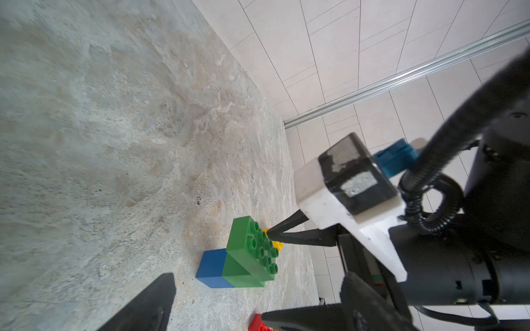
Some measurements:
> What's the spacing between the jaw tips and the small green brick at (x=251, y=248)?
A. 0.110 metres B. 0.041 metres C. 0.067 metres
C
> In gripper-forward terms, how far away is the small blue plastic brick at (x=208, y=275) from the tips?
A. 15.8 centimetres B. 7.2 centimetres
B
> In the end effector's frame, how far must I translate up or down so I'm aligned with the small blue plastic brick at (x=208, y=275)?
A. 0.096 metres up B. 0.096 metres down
B
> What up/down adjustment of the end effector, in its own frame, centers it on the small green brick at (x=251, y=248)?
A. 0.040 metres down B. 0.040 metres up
A
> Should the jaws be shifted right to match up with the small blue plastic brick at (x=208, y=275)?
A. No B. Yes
A
